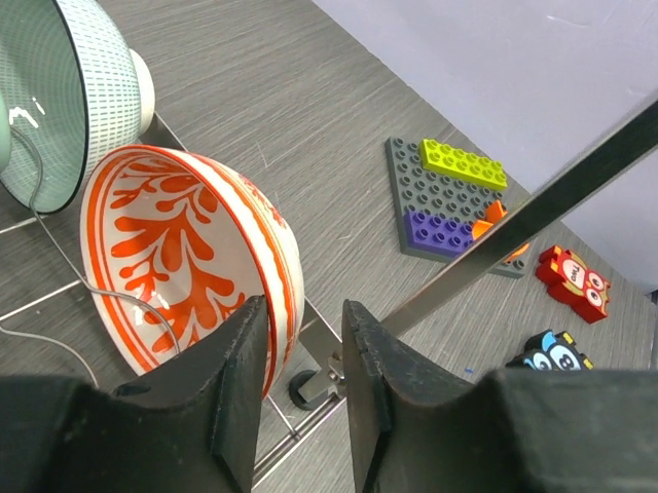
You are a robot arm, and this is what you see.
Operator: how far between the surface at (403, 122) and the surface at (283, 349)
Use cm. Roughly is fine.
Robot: Approximately 37 cm.
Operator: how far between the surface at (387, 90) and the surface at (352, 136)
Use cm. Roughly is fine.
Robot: Approximately 10 cm.
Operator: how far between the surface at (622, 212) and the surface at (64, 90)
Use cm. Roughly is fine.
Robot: Approximately 53 cm.
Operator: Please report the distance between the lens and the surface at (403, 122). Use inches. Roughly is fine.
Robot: Looks like 19 in.
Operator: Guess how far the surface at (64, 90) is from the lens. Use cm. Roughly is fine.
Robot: I'd say 23 cm.
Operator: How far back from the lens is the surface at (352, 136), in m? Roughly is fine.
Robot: I'd say 0.42 m.
